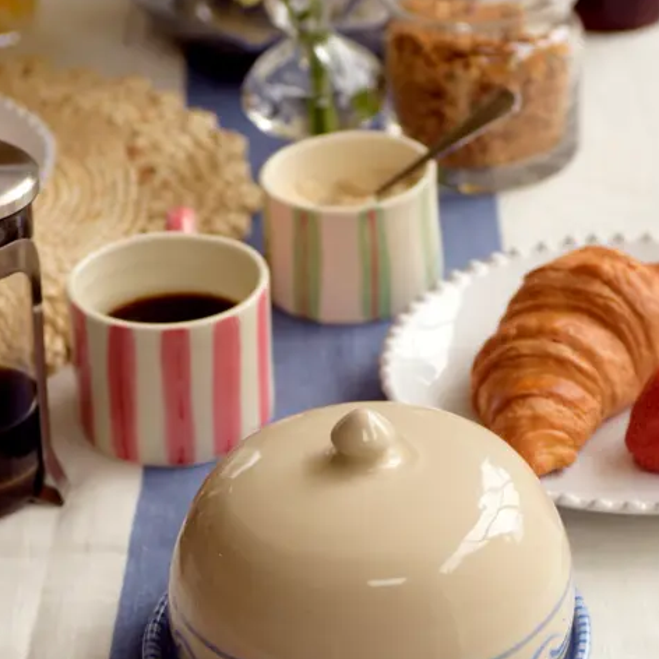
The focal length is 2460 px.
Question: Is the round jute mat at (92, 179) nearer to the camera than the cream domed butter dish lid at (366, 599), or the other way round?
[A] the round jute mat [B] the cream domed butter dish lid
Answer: B

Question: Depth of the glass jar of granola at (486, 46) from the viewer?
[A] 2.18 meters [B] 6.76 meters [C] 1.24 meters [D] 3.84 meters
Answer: C

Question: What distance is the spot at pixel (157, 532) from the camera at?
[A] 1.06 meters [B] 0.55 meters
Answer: A

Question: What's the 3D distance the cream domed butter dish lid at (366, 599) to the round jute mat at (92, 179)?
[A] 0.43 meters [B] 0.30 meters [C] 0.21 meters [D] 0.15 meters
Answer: A

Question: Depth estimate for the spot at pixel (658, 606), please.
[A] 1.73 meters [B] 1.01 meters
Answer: B

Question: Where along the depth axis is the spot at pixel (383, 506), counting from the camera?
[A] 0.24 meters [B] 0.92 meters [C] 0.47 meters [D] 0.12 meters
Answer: B

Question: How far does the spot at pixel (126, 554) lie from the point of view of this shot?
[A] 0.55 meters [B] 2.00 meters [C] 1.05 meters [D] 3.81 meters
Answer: C

